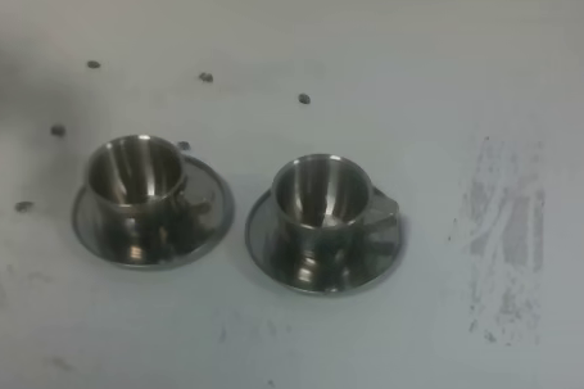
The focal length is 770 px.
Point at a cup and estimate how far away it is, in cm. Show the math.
Position in the image: (329, 204)
Opposite edges: (284, 167), (359, 239)
Apparent span = √((359 - 284)² + (239 - 167)²) = 104 px
True span ≈ 6.0 cm
Depth = focal length × true span / apparent span = 770 × 6.0 / 104 = 44.4 cm
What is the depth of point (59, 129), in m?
0.524
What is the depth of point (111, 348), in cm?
41.8
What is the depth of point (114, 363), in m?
0.412
